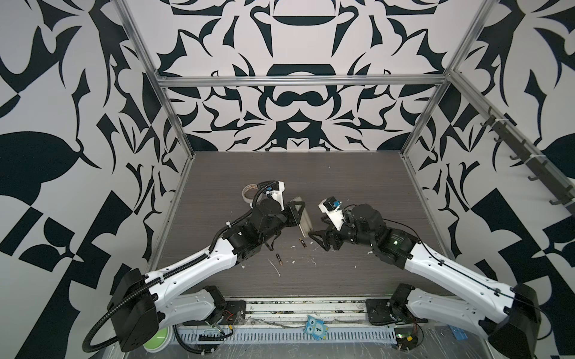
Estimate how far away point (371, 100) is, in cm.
105.1
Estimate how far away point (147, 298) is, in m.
0.410
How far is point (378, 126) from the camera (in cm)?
114.6
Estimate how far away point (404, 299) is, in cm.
64.8
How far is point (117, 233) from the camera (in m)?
0.747
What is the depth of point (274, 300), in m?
0.784
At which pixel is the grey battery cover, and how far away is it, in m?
(254, 285), 0.814 m
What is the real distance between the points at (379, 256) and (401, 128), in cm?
83.3
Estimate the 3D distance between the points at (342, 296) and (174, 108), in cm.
106.2
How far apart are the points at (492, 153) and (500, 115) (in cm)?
12.1
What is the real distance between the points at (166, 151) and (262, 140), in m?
0.462
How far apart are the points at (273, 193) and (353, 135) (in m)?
0.697
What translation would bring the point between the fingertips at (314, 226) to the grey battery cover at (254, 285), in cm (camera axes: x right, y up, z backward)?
-20.7, -23.1, -7.5
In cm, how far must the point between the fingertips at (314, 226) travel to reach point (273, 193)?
18.1
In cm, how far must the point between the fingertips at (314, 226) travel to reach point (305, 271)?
22.0
